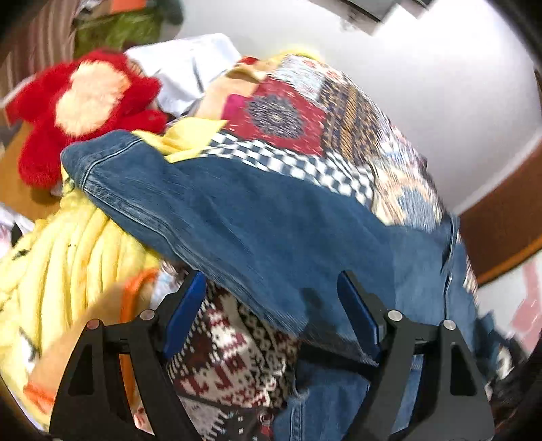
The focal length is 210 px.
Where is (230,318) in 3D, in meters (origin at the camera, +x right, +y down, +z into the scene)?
(-0.038, 0.092, 0.175)

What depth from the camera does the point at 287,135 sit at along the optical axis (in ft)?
1.11

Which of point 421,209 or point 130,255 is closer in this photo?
point 130,255

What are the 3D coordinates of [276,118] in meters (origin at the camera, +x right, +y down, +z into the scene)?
(0.009, -0.180, 0.345)

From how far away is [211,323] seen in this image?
0.538 ft

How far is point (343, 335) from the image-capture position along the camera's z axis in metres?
0.11

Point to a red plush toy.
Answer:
[85,109]

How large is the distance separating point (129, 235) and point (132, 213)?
0.062 ft

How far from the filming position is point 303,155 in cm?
27.3

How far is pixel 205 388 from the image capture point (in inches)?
5.26

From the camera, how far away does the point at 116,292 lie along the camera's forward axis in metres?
0.10

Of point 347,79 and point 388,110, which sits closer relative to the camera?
point 347,79

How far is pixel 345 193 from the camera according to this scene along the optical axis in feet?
0.89

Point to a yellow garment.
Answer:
[68,258]

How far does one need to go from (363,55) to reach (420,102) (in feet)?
1.71

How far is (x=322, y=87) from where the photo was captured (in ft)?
1.40

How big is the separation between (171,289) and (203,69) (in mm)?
603

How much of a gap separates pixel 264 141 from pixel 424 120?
5.009 ft
